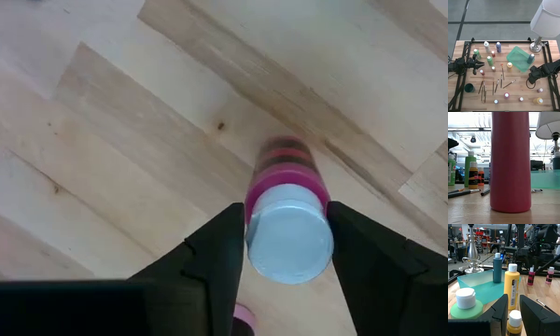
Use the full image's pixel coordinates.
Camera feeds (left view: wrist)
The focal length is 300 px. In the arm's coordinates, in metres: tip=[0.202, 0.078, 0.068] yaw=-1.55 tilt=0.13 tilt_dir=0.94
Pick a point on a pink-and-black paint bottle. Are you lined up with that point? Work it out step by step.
Pink-and-black paint bottle: pixel (287, 210)
Spot straight below the gripper: (292, 218)
Gap right in the image ≈ -0.001 m
Gap up in the image ≈ 0.011 m
Image right, in the arm's axes = (cos(yaw), sin(yaw)) = (cos(-1.55), sin(-1.55)) = (0.021, -1.000)
Image up, in the arm's axes = (-sin(yaw), cos(yaw)) = (1.000, 0.021)
Move = gap right × image right + gap up × image up = -0.001 × (0.021, -1.000) + 0.011 × (1.000, 0.021) = (0.011, 0.001) m
New position = tip + move = (0.202, 0.078) + (0.011, 0.001) = (0.213, 0.079) m
Distance to move = √(0.011² + 0.001²) = 0.011 m
Lined up (within 0.02 m)? 0.011 < 0.02, so yes
